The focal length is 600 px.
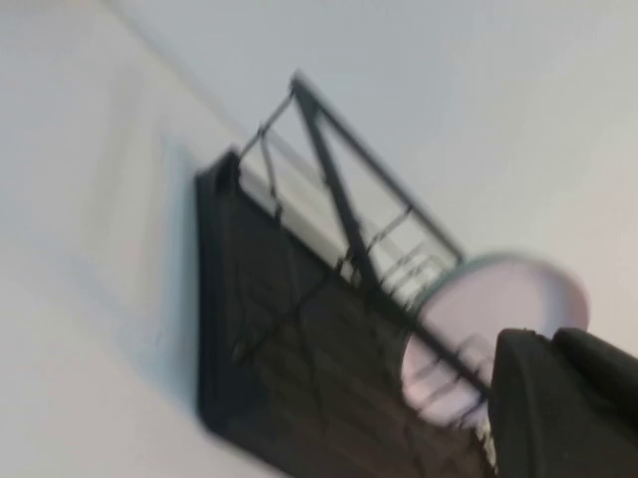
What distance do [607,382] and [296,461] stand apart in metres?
0.29

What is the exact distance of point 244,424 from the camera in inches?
13.37

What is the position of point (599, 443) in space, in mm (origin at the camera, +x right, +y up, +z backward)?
(34, -25, -76)

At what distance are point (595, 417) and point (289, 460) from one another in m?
0.30

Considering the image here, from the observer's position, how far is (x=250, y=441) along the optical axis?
1.131 feet

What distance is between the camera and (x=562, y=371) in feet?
0.31

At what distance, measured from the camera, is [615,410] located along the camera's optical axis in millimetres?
85

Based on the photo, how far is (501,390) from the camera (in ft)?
0.34

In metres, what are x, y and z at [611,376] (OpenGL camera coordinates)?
(0.044, -0.020, -0.093)

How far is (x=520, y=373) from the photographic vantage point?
0.312 ft

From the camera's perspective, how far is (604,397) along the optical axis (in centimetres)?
8.9

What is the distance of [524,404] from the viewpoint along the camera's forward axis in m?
0.09
